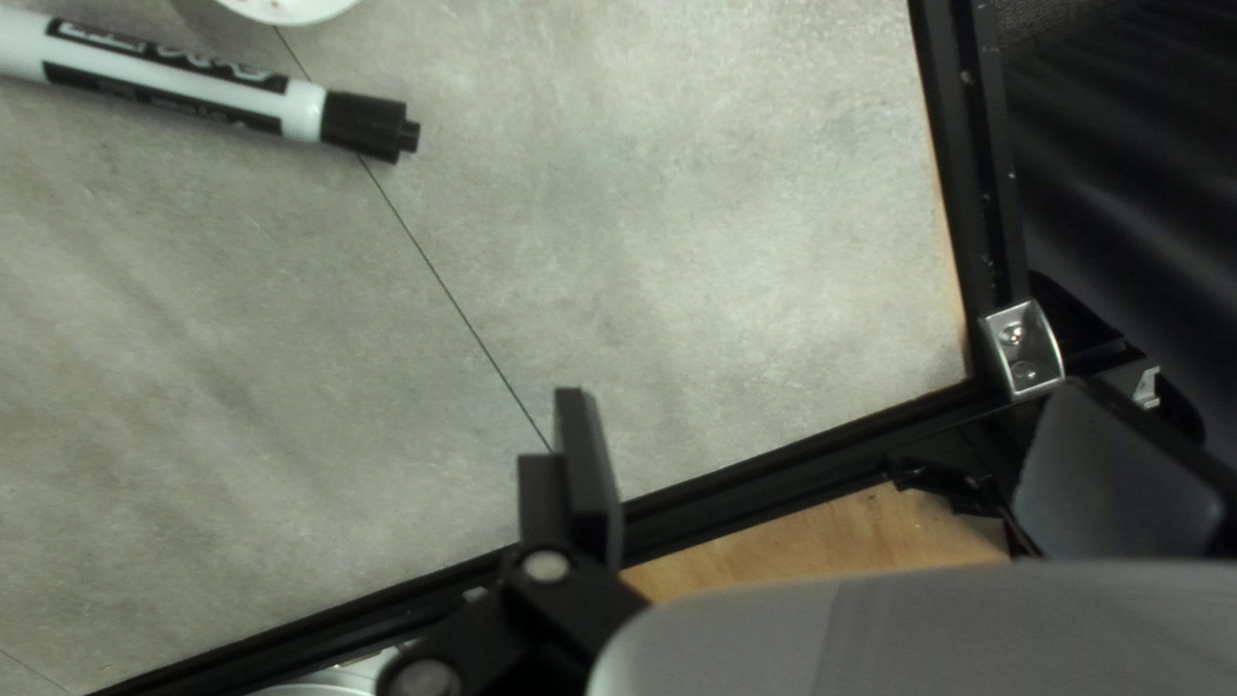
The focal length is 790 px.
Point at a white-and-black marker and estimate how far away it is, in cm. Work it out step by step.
Pixel: (30, 45)
Endpoints: (185, 113), (199, 56)
Apparent size = √((199 - 185)² + (113 - 56)²) = 59 px
Real size ≈ 1.5 cm
Distance from the camera = focal length × real size / apparent size = 790 × 1.5 / 59 = 20.1 cm
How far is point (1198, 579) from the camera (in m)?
0.081
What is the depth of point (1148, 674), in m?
0.070
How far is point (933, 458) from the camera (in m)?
0.287
